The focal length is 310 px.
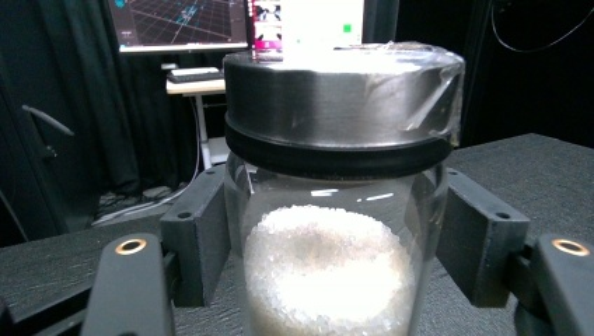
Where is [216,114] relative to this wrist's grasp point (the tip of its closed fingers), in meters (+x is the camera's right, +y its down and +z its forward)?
(-0.440, -0.297, 1.508)

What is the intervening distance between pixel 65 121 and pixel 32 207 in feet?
1.703

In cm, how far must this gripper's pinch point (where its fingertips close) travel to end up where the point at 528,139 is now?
38.1

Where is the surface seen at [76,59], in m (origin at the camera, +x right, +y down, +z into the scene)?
(-1.074, -0.530, 1.465)

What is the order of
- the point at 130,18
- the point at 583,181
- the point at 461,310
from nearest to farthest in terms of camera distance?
the point at 461,310 → the point at 583,181 → the point at 130,18

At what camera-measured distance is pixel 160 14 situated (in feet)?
4.404

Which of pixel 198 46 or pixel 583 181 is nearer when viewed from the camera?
pixel 583 181

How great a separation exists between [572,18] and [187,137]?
1.728 metres

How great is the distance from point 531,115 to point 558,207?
3.606ft

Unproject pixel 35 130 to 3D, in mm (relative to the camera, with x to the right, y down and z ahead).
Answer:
(-884, -127, 1020)

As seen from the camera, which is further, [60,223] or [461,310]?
[60,223]

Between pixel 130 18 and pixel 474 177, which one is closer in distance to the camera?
pixel 474 177

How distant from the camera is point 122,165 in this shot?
1.707 meters

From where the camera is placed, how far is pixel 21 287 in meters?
0.168

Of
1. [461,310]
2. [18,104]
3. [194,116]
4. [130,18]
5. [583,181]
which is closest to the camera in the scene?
[461,310]

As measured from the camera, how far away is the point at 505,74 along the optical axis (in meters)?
1.163

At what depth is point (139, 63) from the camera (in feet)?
5.148

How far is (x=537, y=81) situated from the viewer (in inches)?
41.87

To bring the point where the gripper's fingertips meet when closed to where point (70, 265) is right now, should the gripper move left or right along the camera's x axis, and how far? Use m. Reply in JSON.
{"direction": "left", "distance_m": 0.148}

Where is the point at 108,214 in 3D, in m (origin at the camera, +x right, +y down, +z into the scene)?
(-0.973, 0.240, 1.559)

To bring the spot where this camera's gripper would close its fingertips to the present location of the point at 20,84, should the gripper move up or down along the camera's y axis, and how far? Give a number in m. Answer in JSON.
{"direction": "up", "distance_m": 0.290}

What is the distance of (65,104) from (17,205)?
0.645 m

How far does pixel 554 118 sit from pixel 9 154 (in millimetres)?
1796

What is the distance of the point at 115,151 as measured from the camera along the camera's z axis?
1.667m

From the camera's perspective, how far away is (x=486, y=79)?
4.038 ft

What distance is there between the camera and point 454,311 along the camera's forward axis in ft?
0.510

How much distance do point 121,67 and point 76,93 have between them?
0.801ft
